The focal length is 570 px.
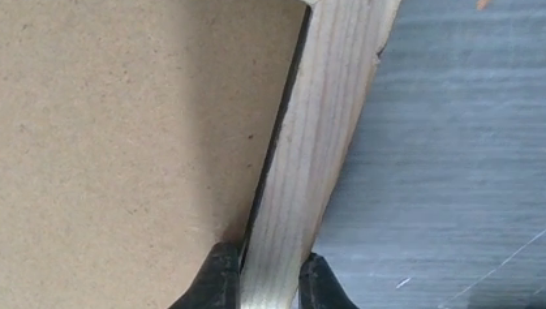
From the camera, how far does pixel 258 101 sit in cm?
13.0

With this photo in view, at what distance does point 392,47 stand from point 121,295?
4.24 inches

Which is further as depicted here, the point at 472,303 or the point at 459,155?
the point at 472,303

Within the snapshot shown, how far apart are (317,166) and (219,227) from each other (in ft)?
0.126

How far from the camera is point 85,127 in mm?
139

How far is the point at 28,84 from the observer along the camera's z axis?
135 millimetres

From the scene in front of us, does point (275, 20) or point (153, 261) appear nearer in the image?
point (275, 20)

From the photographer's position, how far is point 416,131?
0.440ft

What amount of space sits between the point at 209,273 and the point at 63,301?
7.7 cm

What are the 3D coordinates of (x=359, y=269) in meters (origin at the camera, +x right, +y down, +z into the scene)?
(0.025, 0.033, 0.159)

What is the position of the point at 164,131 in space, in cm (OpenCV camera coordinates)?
(-2.6, -0.5, 13.7)

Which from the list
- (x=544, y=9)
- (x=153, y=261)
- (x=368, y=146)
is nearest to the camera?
(x=544, y=9)

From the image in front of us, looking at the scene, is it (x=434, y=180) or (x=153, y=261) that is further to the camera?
(x=153, y=261)

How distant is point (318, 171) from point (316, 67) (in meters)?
0.024

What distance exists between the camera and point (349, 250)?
15.6 centimetres

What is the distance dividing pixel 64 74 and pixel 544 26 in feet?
0.348

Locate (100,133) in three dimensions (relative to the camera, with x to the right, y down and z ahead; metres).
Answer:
(-0.042, -0.005, 0.140)

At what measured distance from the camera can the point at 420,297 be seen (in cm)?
16.2

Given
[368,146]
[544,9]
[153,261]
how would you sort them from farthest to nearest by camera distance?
[153,261] > [368,146] > [544,9]

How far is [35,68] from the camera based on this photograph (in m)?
0.133

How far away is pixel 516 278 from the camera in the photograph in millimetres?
155

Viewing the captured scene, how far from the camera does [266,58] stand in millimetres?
124

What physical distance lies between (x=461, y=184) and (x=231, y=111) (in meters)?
0.060
